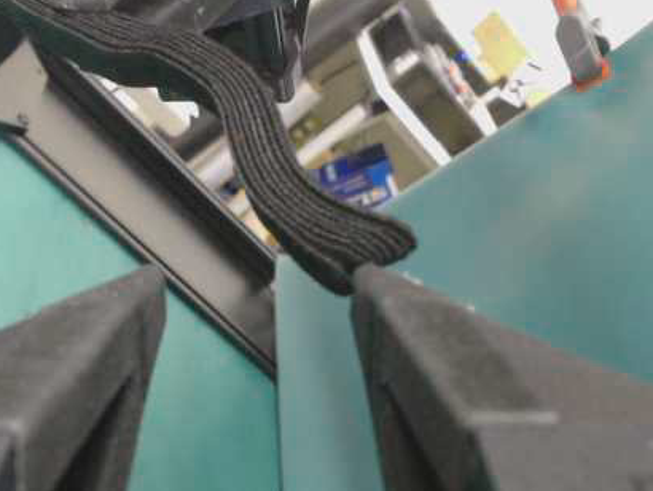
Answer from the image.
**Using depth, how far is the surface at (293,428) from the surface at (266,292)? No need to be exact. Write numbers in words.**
eight inches

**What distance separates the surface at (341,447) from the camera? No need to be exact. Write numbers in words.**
twenty-eight inches

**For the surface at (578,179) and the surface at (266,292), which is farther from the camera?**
the surface at (266,292)

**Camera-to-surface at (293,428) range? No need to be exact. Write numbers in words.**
thirty inches

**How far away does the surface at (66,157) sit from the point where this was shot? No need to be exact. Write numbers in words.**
thirty-one inches

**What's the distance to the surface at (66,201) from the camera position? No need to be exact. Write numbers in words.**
twenty-nine inches

